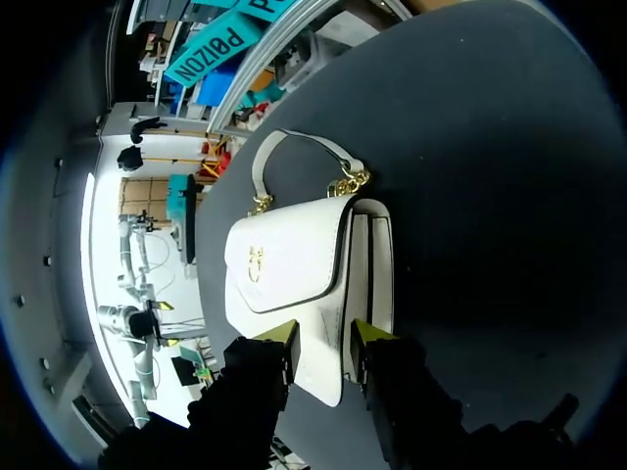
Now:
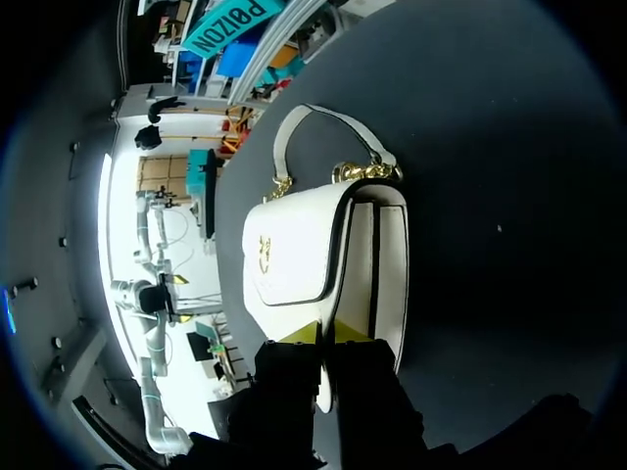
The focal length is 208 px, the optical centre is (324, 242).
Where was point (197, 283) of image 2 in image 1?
[180, 308]
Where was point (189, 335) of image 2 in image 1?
[174, 359]
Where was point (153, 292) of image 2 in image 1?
[141, 317]
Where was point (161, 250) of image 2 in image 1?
[143, 274]
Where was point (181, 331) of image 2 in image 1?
[166, 355]
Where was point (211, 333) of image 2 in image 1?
[195, 357]
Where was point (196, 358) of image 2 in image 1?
[182, 383]
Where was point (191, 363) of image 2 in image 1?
[177, 388]
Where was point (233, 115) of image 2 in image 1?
[213, 137]
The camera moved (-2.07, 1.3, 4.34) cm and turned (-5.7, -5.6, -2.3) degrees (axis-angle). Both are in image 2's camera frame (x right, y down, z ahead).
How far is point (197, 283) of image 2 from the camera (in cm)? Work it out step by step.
Match in image 1: (180, 308)
Lens distortion: too large to triangulate
Estimated depth ~ 262.0 cm
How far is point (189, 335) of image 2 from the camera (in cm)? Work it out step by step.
Match in image 1: (174, 359)
Lens distortion: too large to triangulate
Estimated depth ~ 251.6 cm
